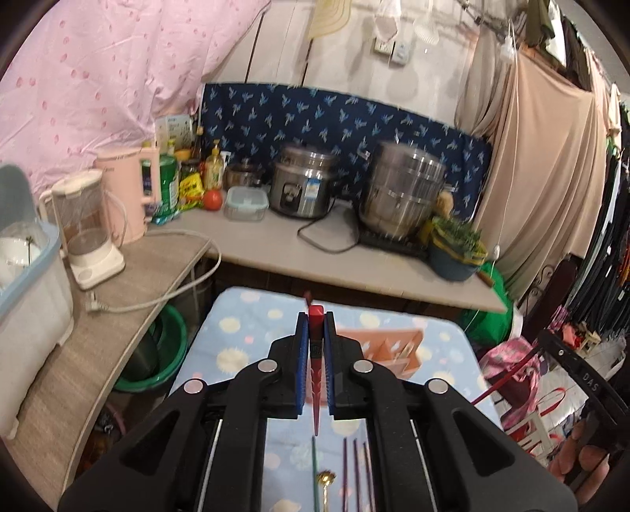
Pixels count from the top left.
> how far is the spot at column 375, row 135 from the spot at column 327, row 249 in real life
60.7 cm
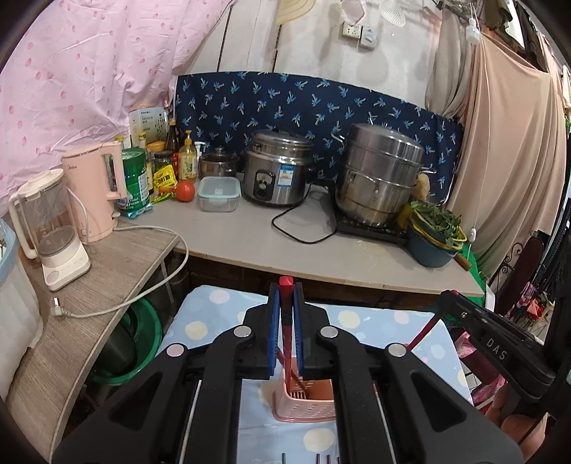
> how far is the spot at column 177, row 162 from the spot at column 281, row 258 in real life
62.1 cm
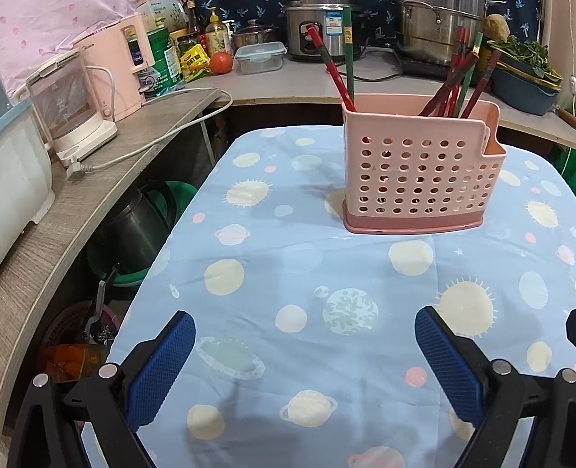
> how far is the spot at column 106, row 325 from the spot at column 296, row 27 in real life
93.3 cm
